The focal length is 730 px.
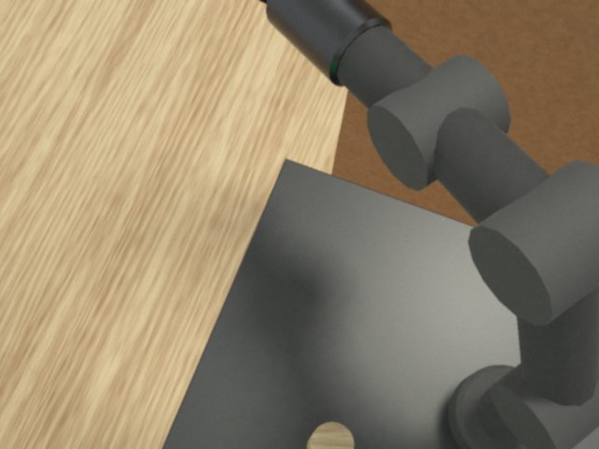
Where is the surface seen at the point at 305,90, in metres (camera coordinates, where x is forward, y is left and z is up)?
(1.763, -0.015, 0.323)

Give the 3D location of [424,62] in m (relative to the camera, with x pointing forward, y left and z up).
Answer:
(0.454, -0.078, 0.101)

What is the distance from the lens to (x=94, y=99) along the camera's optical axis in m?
1.73

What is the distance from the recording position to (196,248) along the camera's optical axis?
1612 millimetres

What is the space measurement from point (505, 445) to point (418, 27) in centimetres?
59.2

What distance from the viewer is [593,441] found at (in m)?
0.61

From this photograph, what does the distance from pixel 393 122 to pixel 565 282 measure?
0.14 metres

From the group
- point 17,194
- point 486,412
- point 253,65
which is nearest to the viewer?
point 486,412

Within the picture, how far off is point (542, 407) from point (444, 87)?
0.20 metres

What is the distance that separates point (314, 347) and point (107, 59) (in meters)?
1.33

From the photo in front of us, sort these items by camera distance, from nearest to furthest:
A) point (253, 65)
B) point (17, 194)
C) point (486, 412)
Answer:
point (486, 412)
point (17, 194)
point (253, 65)

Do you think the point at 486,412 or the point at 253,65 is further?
the point at 253,65

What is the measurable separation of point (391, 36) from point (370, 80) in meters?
0.03

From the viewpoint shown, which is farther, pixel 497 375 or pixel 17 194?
pixel 17 194

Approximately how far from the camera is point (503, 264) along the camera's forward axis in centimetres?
36.5

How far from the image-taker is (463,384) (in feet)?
1.93

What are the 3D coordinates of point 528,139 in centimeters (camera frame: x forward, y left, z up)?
(111.3, -35.1, 13.0)

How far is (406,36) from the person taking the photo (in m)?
1.00

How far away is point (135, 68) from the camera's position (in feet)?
5.79

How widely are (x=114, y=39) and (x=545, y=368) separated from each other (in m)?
1.58

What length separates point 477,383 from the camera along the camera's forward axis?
58.7 cm

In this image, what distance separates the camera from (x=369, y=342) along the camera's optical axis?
0.63m
